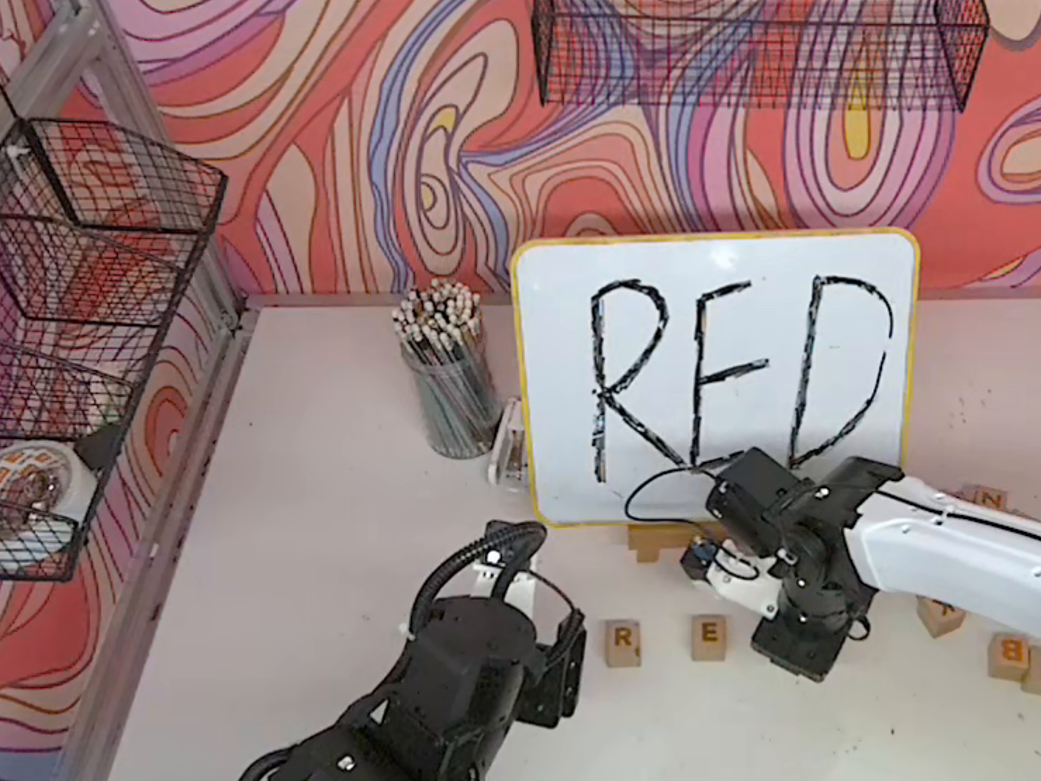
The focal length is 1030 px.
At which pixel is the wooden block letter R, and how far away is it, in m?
(623, 643), 0.918 m
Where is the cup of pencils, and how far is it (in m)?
(441, 329), 0.947 m
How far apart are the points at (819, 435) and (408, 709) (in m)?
0.468
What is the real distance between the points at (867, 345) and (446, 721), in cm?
49.5
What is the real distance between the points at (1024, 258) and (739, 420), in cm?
50.9
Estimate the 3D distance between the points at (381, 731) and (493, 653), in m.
0.088
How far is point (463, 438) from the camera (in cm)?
105.6
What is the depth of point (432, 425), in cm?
104.9
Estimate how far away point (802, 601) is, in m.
0.763
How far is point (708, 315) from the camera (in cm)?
89.1
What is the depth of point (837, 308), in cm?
88.9
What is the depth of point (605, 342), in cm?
89.9
